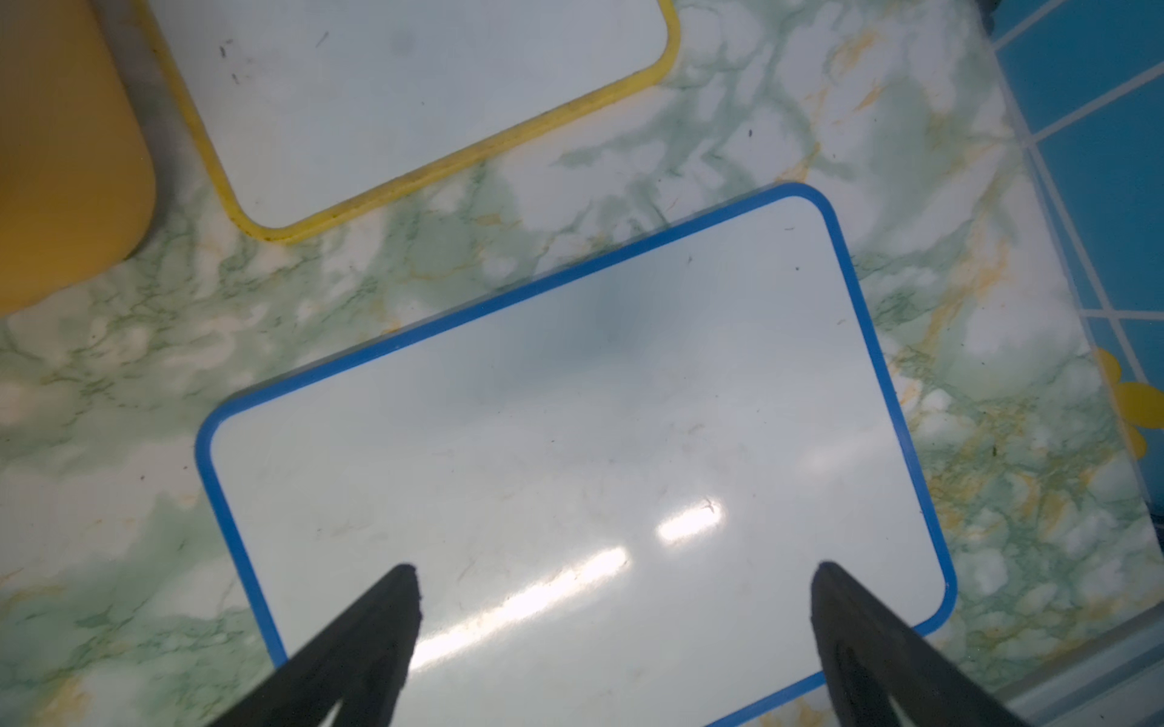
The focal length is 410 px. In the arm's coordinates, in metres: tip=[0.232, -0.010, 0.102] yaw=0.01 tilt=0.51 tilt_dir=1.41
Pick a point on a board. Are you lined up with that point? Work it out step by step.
Board: at (616, 448)
Spot straight below the gripper: (582, 482)
Offset right in the image ≈ 0.015 m
Offset up in the image ≈ 0.015 m
Image right, in the arm's axes = (cos(yaw), sin(yaw)) = (cos(0.01), sin(0.01)) = (1.000, 0.010)
Image up, in the arm's axes = (-sin(yaw), cos(yaw)) = (-0.010, 1.000)
Move = offset right × image right + offset up × image up = 0.015 × (1.000, 0.010) + 0.015 × (-0.010, 1.000) = (0.015, 0.015) m
Goal = tip + move = (0.232, -0.010) + (0.015, 0.015) = (0.247, 0.005) m
Distance to move = √(0.015² + 0.015²) = 0.021 m
Lined up (within 0.02 m)? 0.021 ≥ 0.02, so no
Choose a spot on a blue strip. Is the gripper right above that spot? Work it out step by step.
Blue strip: at (790, 190)
Spot straight below the gripper: (582, 482)
Offset right in the image ≈ 0.098 m
Offset up in the image ≈ 0.130 m
Image right, in the arm's axes = (cos(yaw), sin(yaw)) = (cos(0.01), sin(0.01)) = (1.000, 0.010)
Image up, in the arm's axes = (-sin(yaw), cos(yaw)) = (-0.010, 1.000)
Move = offset right × image right + offset up × image up = 0.098 × (1.000, 0.010) + 0.130 × (-0.010, 1.000) = (0.097, 0.131) m
Goal = tip + move = (0.232, -0.010) + (0.097, 0.131) = (0.329, 0.121) m
Distance to move = √(0.097² + 0.131²) = 0.163 m
Lined up (within 0.02 m)? 0.163 ≥ 0.02, so no
